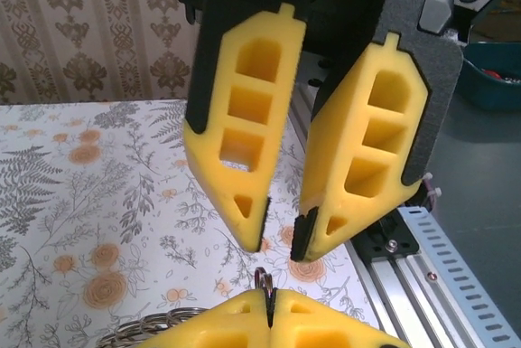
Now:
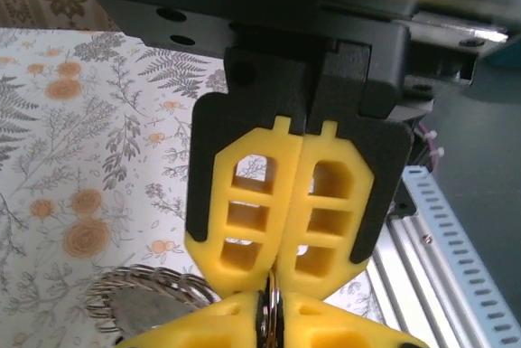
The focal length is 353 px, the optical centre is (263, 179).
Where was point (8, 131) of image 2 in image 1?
[35, 194]
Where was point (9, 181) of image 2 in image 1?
[35, 239]
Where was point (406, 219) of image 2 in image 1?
[410, 257]
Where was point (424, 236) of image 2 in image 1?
[429, 273]
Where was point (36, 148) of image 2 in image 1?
[60, 208]
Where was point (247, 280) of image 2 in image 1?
moved
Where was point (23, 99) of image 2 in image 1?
[48, 165]
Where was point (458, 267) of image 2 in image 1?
[465, 302]
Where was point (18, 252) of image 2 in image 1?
[42, 306]
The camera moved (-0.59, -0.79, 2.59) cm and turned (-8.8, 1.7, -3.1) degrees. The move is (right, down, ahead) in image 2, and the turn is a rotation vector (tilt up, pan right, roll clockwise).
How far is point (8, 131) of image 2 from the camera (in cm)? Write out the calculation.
In image 1: (35, 194)
Lens distortion: small
With the camera's turn undone = (35, 194) rotated by (8.8, -1.7, 3.1) degrees = (19, 126)
Parallax in x = 19 - 8 = 11 px
Pixels from centre = 19 - 263 = -244 px
Depth = (focal length · move right - pixels from centre · move ahead) / parallax = (353 · (-0.59) - (-244) · 2.59) / 11 = (-208.27 - (-631.96)) / 11 = 423.69 / 11 = 38.5 cm
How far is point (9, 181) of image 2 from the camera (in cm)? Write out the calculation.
In image 1: (35, 239)
Lens distortion: small
With the camera's turn undone = (35, 239) rotated by (8.8, -1.7, 3.1) degrees = (21, 172)
Parallax in x = 21 - 9 = 12 px
Pixels from centre = 21 - 263 = -242 px
Depth = (focal length · move right - pixels from centre · move ahead) / parallax = (353 · (-0.59) - (-242) · 2.59) / 12 = (-208.27 - (-626.78)) / 12 = 418.51 / 12 = 34.9 cm
